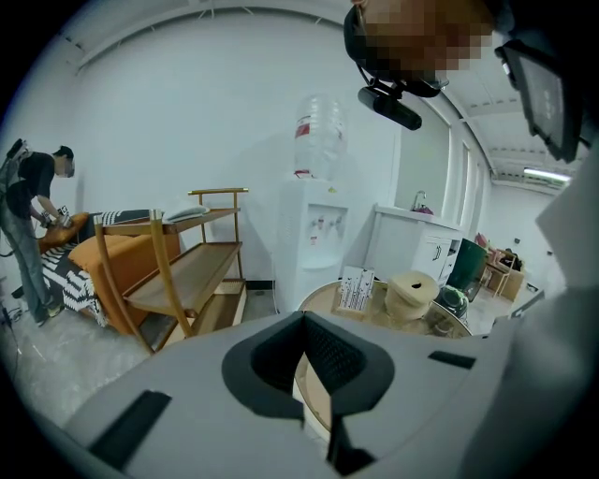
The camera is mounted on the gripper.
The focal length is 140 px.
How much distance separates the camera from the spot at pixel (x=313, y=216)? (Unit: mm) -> The camera sees the spot at pixel (x=313, y=216) at a depth of 606 mm.
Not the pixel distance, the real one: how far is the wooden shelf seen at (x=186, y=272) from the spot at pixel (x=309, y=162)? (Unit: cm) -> The wooden shelf seen at (x=186, y=272) and the spot at pixel (x=309, y=162) sit about 71.6 cm from each other.
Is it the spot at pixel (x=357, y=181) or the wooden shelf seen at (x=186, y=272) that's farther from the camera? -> Looking at the spot at pixel (x=357, y=181) and the wooden shelf seen at (x=186, y=272), the one further back is the spot at pixel (x=357, y=181).
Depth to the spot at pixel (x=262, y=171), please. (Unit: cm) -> The spot at pixel (x=262, y=171) sits 87.7 cm from the camera.
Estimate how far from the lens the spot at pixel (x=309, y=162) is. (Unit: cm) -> In camera coordinates, the spot at pixel (x=309, y=162) has a depth of 61.1 cm.
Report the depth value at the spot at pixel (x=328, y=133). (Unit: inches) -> The depth of the spot at pixel (x=328, y=133) is 22.5 in.
